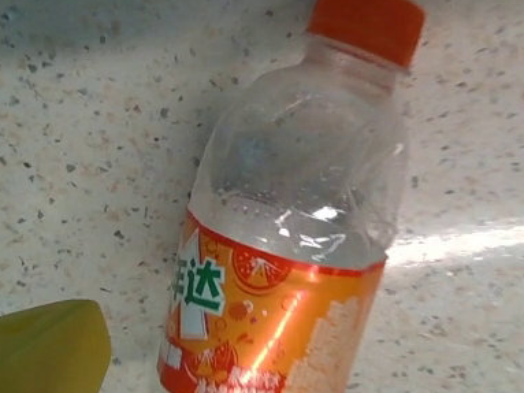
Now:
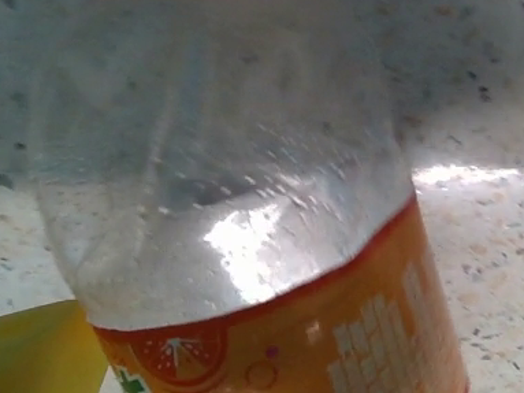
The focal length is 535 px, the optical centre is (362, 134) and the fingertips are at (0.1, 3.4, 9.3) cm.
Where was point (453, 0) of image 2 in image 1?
[504, 108]
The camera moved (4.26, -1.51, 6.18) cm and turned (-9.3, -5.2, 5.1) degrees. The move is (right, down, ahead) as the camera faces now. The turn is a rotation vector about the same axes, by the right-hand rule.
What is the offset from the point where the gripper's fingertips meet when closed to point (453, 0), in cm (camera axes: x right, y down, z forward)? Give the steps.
Same point in image 1: (504, 108)
Lens distortion: small
With the camera's turn undone = (504, 108) rotated by (9.3, 5.2, -5.1) degrees = (554, 2)
Shift in x = 554 - 453 = 101 px
Pixels from centre = 554 - 362 = 192 px
Depth = (focal length * move right - pixels from centre * move ahead) / shift = (535 * 4.26 - 192 * 6.18) / 101 = (2279.1 - 1186.56) / 101 = 1092.54 / 101 = 10.8 cm
Right of the camera = (x - centre x) * depth / focal length = (453 - 362) * 10.8 / 535 = 1.8 cm
Down from the camera = (y - centre y) * depth / focal length = (0 - 134) * 10.8 / 535 = -2.7 cm
Offset = (right, down, depth) - fingertips = (1.8, -2.7, 10.8) - (0.1, 3.4, 9.3) = (1.7, -6.1, 1.5) cm
Would the fingertips close on that exact spot? no
